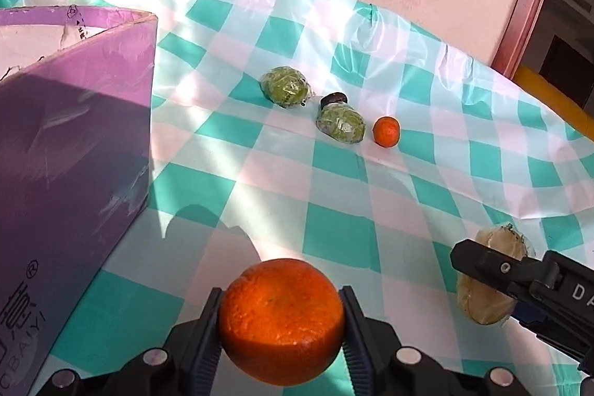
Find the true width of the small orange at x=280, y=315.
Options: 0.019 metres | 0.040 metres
0.040 metres
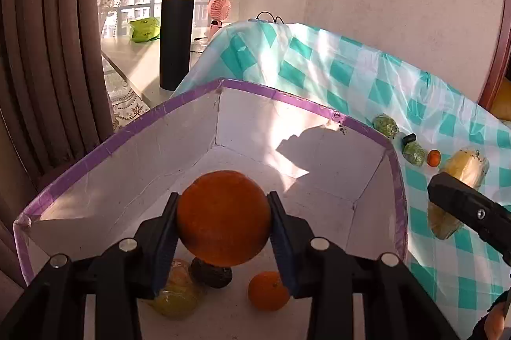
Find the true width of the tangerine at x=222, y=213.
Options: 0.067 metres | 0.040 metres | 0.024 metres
0.040 metres
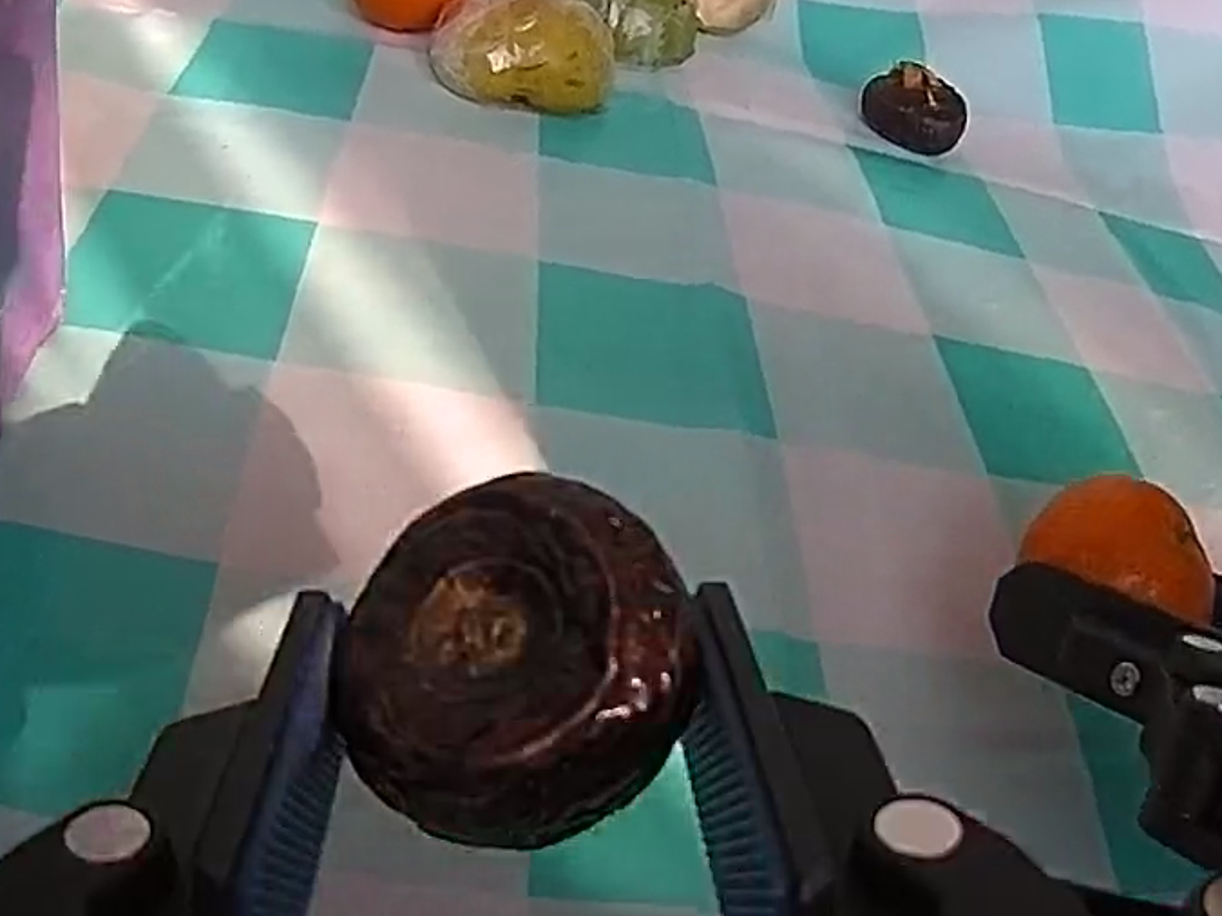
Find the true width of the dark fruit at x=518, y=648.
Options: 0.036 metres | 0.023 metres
0.036 metres
